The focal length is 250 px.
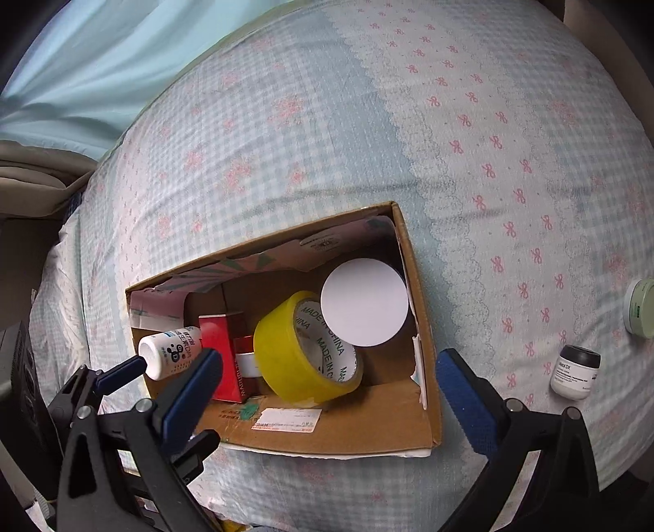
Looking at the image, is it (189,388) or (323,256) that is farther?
(323,256)

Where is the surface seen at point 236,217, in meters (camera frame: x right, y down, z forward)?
(-0.112, -0.078, 0.288)

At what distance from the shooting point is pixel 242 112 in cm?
28.7

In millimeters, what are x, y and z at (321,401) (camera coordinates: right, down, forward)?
(-5, 94, 181)

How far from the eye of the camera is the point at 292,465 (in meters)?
0.273

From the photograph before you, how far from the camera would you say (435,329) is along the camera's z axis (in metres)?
0.223

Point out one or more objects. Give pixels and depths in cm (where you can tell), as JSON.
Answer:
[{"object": "blue curtain", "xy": [82, 61]}, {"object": "small dark-lidded white jar", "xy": [576, 373]}, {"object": "white-lidded jar", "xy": [364, 303], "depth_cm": 18.7}, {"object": "pale green jar", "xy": [642, 307]}, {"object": "yellow tape roll", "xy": [294, 348], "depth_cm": 16.9}, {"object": "white bottle", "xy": [168, 352], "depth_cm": 21.6}]

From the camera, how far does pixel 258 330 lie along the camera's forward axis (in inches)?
7.79

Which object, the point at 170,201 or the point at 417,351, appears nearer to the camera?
the point at 417,351

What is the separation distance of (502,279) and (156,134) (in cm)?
62.7

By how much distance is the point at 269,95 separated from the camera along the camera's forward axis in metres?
0.270

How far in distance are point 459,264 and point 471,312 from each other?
0.047 meters

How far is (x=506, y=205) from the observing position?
190 mm

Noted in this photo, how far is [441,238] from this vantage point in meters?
0.217

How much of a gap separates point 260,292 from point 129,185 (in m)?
0.445

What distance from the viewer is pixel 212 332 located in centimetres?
25.6

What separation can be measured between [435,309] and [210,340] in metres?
0.241

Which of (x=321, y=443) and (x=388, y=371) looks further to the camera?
(x=388, y=371)
